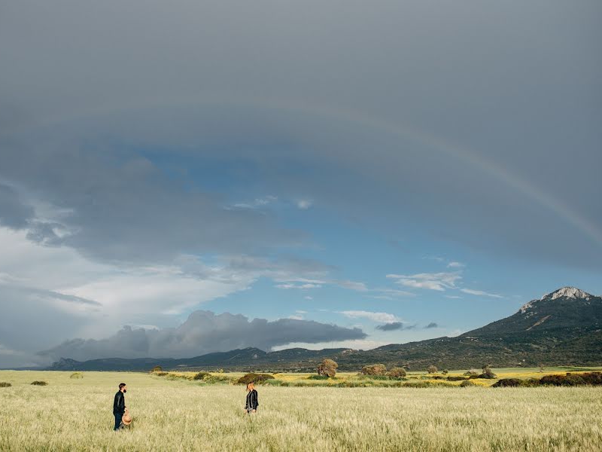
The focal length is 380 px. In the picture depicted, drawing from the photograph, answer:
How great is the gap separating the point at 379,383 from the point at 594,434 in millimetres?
53875

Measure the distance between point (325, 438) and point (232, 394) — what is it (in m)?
26.8

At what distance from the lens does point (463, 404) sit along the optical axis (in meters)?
23.5

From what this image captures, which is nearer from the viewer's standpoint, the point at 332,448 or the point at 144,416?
the point at 332,448

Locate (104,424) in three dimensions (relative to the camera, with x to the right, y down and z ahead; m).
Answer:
(-8.52, 8.64, 16.20)

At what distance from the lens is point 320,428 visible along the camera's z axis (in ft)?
45.0

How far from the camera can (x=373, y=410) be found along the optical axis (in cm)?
2008

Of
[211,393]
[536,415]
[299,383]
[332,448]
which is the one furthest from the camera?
[299,383]

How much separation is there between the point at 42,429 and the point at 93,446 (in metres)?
5.29

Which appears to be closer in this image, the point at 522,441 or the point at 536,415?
the point at 522,441

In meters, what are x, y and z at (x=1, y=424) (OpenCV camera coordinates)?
(-12.34, 8.25, 15.33)

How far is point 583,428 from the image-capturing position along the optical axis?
1240 centimetres

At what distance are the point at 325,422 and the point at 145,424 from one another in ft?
24.4

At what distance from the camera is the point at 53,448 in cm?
1067

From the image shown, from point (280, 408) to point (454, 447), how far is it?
13.5 meters

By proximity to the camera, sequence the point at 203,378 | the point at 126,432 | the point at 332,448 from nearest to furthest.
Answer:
the point at 332,448 → the point at 126,432 → the point at 203,378

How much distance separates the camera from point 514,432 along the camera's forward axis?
1175cm

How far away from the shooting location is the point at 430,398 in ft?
97.2

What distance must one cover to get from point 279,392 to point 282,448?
31.0m

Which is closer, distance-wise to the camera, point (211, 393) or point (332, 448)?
point (332, 448)

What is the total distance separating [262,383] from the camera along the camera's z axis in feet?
205

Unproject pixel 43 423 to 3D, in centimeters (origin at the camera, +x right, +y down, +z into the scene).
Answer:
(-1095, 846, 1583)

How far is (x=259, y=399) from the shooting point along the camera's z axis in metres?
28.8
